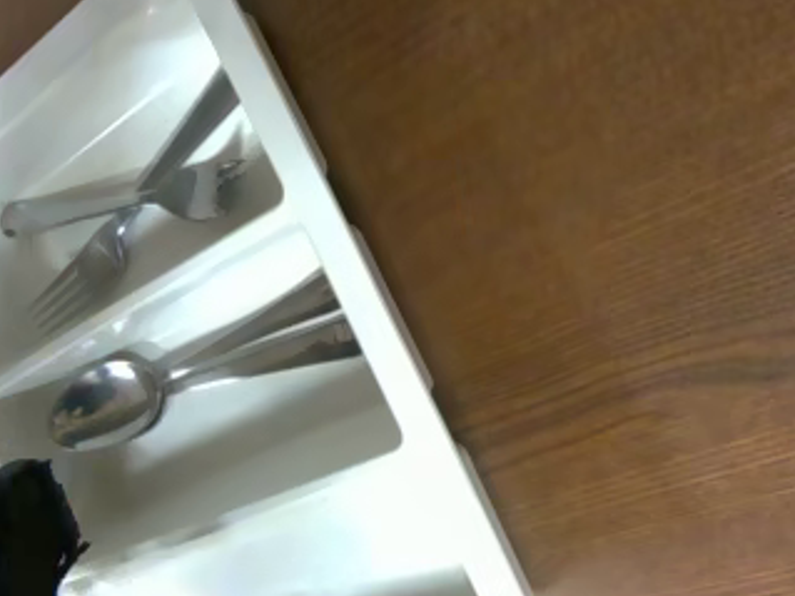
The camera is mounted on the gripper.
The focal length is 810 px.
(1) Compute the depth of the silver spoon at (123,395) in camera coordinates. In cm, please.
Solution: 40.2
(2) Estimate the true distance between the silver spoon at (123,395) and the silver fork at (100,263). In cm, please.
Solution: 6.8
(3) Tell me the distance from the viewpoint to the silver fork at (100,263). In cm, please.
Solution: 41.2
